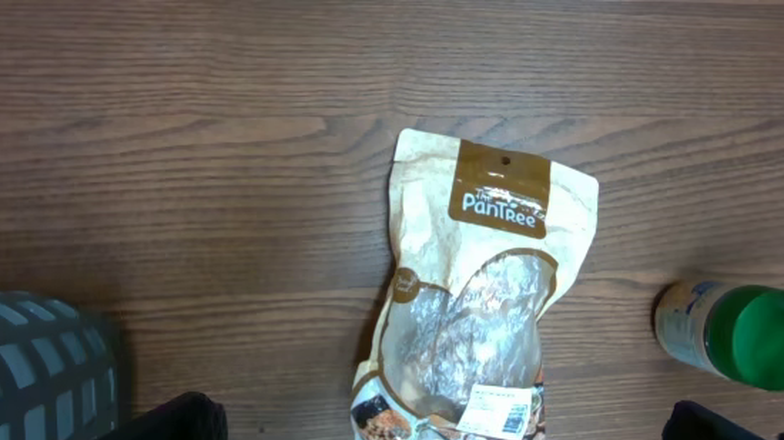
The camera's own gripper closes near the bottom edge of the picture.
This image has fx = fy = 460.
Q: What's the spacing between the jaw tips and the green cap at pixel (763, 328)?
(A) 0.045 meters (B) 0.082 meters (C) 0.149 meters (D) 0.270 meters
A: (D) 0.270 meters
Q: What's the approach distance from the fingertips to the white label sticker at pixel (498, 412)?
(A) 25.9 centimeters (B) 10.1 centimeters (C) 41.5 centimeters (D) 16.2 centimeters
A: (D) 16.2 centimeters
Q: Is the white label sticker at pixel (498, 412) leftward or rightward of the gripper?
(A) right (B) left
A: (A) right
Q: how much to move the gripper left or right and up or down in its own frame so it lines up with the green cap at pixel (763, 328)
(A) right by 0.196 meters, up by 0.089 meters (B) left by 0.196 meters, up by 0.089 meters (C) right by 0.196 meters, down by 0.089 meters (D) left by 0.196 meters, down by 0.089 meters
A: (C) right by 0.196 meters, down by 0.089 meters
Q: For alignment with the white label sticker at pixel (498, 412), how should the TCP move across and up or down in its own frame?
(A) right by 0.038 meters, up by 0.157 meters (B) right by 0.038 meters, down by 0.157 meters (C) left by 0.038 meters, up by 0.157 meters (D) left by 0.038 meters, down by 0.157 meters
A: (B) right by 0.038 meters, down by 0.157 meters
